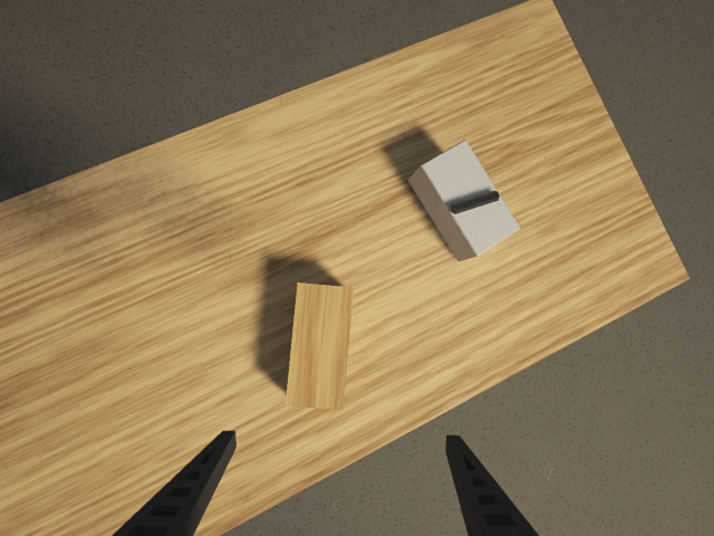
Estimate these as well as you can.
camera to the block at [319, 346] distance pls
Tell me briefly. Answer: About 26.0 cm from the camera.
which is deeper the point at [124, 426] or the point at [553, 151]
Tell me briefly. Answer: The point at [553, 151].
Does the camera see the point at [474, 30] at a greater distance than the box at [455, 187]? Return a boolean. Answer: true
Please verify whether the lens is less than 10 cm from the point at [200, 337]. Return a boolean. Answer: false
